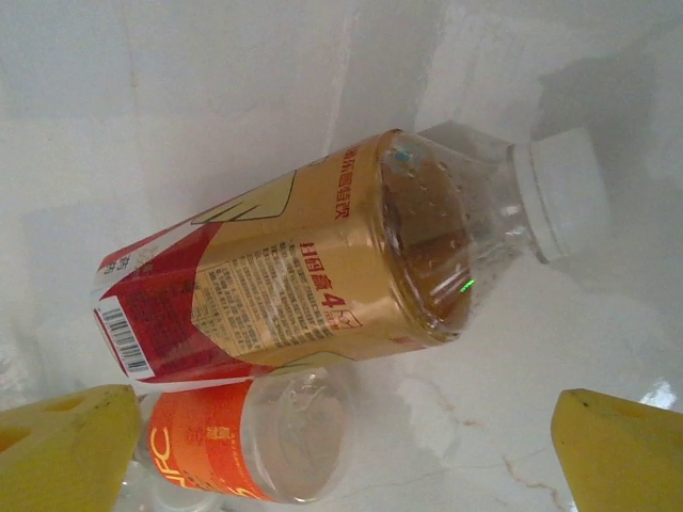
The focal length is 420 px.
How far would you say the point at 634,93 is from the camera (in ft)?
0.387

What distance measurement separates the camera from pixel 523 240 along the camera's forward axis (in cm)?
10.4

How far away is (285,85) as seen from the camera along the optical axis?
0.553 ft

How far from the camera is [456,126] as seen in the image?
0.143m

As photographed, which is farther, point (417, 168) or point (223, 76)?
point (223, 76)

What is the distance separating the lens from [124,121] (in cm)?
21.9

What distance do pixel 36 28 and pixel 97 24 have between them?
0.052 m

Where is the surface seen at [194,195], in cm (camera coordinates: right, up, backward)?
(-7.3, 3.1, -21.2)

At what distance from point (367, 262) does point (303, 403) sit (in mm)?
95

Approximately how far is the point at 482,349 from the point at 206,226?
11.3cm

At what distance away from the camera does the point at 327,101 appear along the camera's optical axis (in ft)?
0.534

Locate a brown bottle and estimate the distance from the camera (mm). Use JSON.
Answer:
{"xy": [310, 283], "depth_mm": 113}

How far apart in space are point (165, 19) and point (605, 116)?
0.181 metres

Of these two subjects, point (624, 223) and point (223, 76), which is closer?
point (624, 223)

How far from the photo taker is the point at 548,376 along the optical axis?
155 mm

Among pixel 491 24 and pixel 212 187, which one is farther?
pixel 212 187

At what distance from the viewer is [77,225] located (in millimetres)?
271

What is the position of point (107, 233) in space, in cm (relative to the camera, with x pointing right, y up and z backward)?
(-14.3, 1.4, -25.7)
